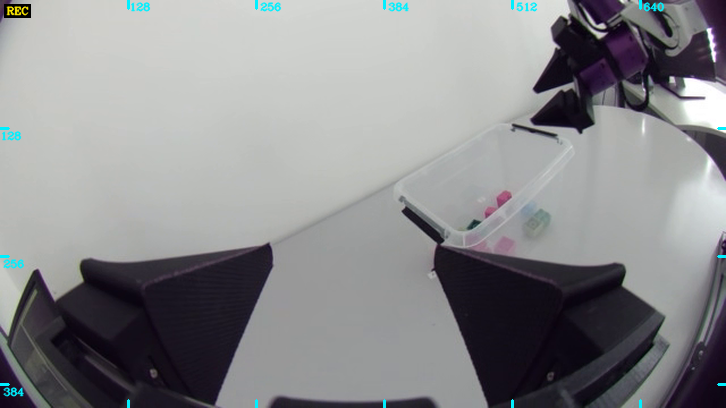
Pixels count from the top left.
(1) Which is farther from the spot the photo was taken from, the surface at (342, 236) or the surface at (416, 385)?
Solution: surface at (342, 236)
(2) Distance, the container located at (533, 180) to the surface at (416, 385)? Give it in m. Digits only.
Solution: 0.328
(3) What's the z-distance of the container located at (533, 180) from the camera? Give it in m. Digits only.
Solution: 0.282
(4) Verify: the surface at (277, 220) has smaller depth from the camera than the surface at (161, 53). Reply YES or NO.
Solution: NO.
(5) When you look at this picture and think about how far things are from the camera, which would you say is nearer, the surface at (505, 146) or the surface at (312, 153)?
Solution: surface at (505, 146)
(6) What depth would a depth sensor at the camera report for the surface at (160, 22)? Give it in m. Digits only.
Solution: 0.437
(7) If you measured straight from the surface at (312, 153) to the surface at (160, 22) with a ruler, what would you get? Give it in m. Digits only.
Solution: 0.594
